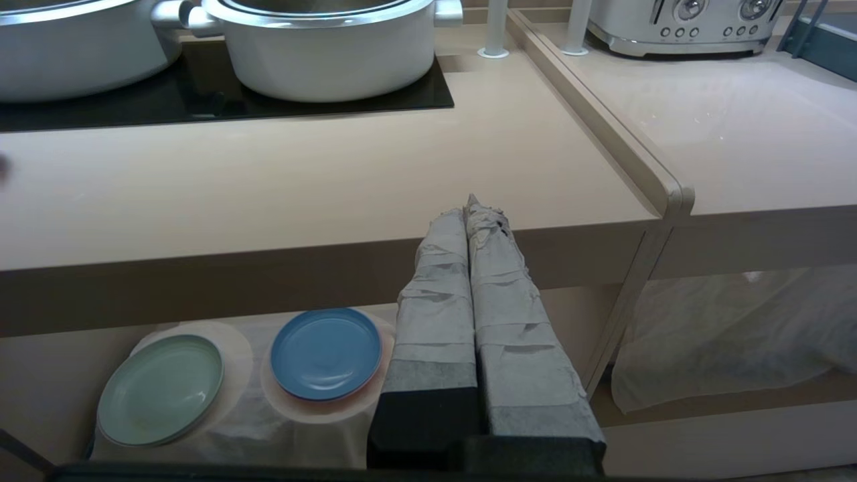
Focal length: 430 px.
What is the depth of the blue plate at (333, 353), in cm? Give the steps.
True size ≈ 18.7 cm
Opposite edges: (271, 359), (381, 350)
Apparent size = sqrt((381 - 271)^2 + (359 - 350)^2) = 110 px
Distance = focal length * true size / apparent size = 430 * 18.7 / 110 = 73.1 cm
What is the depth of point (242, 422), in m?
0.683
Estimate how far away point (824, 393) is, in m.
0.791
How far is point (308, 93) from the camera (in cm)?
57.3
